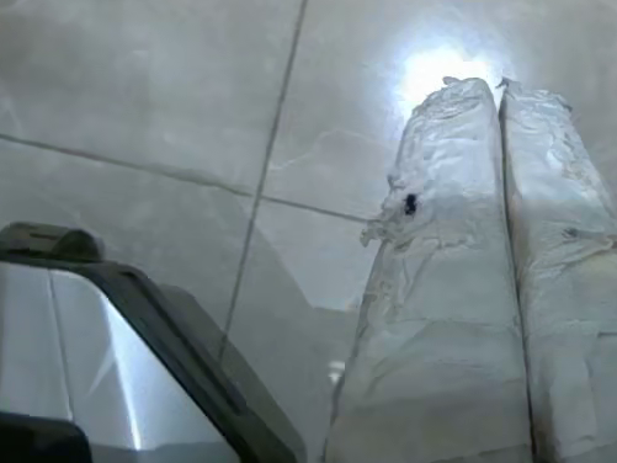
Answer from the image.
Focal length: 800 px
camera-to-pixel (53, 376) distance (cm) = 50
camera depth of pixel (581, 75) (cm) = 68
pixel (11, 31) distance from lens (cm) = 76
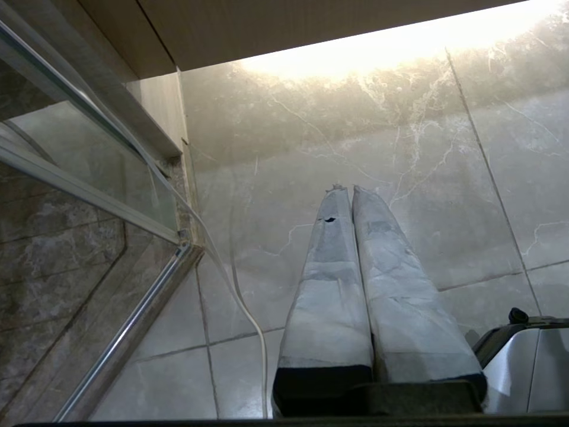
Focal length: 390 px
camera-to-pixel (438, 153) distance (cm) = 73
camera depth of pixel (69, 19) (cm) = 42
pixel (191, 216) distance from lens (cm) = 72
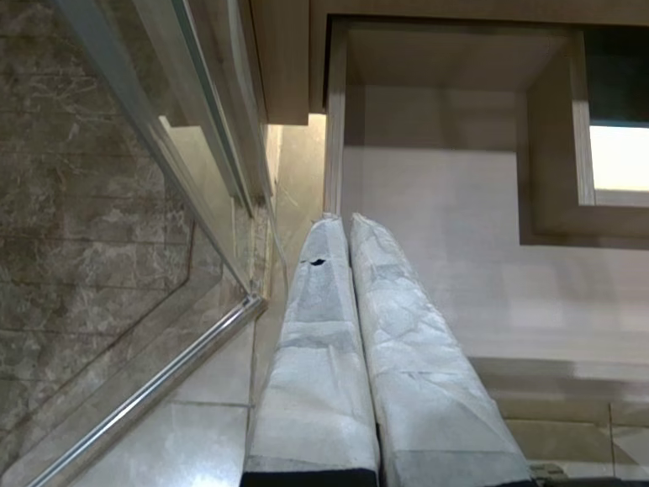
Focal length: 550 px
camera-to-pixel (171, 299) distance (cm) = 90
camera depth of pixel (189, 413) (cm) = 86
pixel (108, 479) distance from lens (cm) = 83
